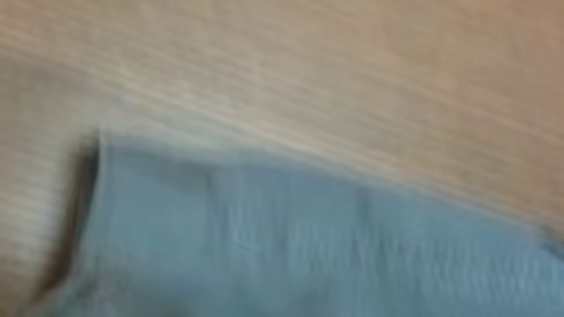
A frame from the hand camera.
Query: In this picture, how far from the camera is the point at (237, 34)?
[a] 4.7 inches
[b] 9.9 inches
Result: b
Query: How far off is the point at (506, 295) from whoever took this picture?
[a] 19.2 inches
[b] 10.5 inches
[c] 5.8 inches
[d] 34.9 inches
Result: b
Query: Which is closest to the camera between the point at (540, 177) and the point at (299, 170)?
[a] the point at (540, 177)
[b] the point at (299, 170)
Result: b
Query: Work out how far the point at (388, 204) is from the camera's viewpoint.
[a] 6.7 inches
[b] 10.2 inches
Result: b
